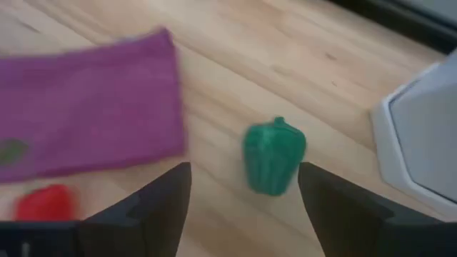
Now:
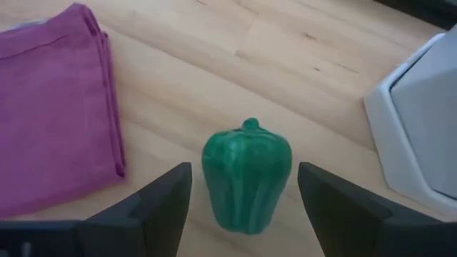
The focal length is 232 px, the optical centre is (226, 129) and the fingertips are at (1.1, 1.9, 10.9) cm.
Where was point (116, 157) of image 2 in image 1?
[181, 135]
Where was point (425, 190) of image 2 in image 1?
[409, 183]
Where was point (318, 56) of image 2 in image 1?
[337, 73]
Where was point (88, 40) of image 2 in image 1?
[168, 53]
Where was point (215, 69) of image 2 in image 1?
[254, 78]
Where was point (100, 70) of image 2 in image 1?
[173, 74]
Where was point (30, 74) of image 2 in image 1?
[126, 74]
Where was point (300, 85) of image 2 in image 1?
[320, 96]
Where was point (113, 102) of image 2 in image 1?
[179, 96]
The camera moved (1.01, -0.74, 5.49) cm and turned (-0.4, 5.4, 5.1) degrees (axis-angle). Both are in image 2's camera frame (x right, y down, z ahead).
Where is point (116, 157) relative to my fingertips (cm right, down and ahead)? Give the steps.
Match in image 1: (181, 135)
Lens distortion: small
Corrected for the turn = (181, 135) rotated by (0.4, -5.4, -5.1) degrees = (159, 139)
Disparity in x = 159 - 116 = 43 px
Pixels from centre = 159 - 226 = -67 px
Depth = (focal length × move right - pixels from centre × move ahead) / disparity = (232 × 1.01 - (-67) × 5.49) / 43 = (234.32 - (-367.83)) / 43 = 602.15 / 43 = 14.0 cm
Right of the camera = (x - centre x) × depth / focal length = (116 - 226) × 14.0 / 232 = -6.6 cm
Down from the camera = (y - centre y) × depth / focal length = (157 - 129) × 14.0 / 232 = 1.7 cm
Offset = (right, down, depth) - fingertips = (-6.6, 1.7, 14.0) - (1.1, 1.9, 10.9) = (-7.7, -0.2, 3.1) cm
Between the fingers? no
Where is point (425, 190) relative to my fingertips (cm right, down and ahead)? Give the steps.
Match in image 1: (409, 183)
Lens distortion: small
Corrected for the turn = (409, 183) rotated by (0.4, -5.4, -5.1) degrees = (379, 163)
Disparity in x = 379 - 425 = -46 px
Pixels from centre = 379 - 226 = 153 px
Depth = (focal length × move right - pixels from centre × move ahead) / disparity = (232 × 1.01 - 153 × 5.49) / (-46) = (234.32 - 839.97) / (-46) = -605.65 / (-46) = 13.2 cm
Right of the camera ≈ 11.5 cm
Down from the camera ≈ 3.5 cm
Offset = (right, down, depth) - fingertips = (11.5, 3.5, 13.2) - (1.1, 1.9, 10.9) = (10.4, 1.6, 2.3) cm
Between the fingers? no
